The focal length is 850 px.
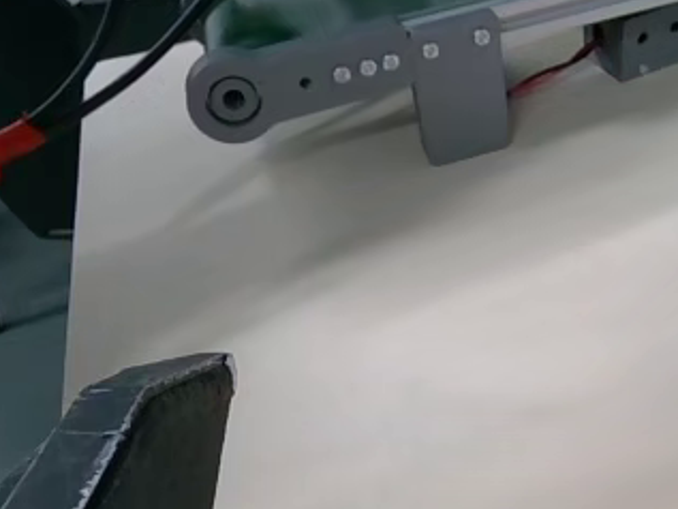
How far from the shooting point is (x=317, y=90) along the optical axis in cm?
37.4

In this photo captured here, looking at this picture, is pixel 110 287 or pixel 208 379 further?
pixel 110 287

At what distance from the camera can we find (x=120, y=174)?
1.499 feet

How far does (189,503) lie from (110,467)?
0.019 metres

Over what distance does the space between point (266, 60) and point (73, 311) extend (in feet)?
0.438

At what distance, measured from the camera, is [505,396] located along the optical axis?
0.280 metres

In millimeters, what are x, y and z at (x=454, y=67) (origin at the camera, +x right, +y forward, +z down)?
(52, 380, -82)

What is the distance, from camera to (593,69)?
0.449 meters

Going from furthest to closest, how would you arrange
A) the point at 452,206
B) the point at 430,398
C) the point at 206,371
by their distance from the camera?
the point at 452,206
the point at 430,398
the point at 206,371

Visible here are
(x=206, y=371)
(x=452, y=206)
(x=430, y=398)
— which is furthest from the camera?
(x=452, y=206)

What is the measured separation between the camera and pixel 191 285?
372 millimetres

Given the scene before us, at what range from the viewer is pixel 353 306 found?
13.32 inches

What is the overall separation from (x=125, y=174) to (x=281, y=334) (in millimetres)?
166

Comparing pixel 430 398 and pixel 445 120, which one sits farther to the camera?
pixel 445 120

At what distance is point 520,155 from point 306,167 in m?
0.105

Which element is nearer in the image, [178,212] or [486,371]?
[486,371]

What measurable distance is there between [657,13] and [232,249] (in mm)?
235

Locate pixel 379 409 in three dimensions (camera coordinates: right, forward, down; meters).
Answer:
(0.014, 0.290, 0.054)

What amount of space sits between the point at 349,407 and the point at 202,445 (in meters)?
0.206

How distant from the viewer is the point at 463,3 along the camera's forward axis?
1.238 ft

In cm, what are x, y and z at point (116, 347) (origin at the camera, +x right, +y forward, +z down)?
(-8.9, 35.0, 3.8)

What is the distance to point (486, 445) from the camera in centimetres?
26.4

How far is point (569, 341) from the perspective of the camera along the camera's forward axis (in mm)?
295
